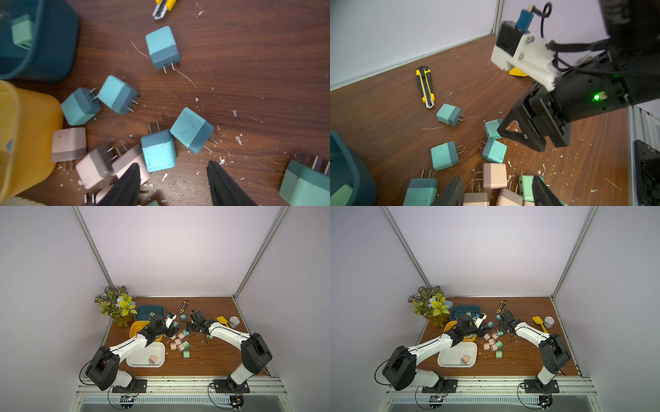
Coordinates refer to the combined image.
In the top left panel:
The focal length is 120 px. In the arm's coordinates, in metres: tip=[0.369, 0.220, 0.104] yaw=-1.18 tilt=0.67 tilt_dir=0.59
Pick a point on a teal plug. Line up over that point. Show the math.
Teal plug: at (158, 153)
Spot straight below the gripper: (179, 149)
Gap right in the picture: about -0.026 m
Gap up in the picture: about -0.001 m
Picture right, in the arm's axes = (cos(yaw), sin(yaw)) = (cos(-1.18), sin(-1.18)) = (0.381, -0.925)
Picture up, in the arm's axes = (-sin(yaw), cos(yaw)) = (0.925, 0.381)
Move = gap right * picture right + gap up * picture up = -0.026 * (0.381, -0.925) + (-0.001) * (0.925, 0.381) = (-0.011, 0.024) m
Goal = tip + move = (0.369, 0.220) + (-0.011, 0.024) = (0.358, 0.244) m
Length of the move = sqrt((-0.011)^2 + 0.024^2) = 0.026 m
Lined up already (within 0.02 m)? 0.026 >= 0.02, so no
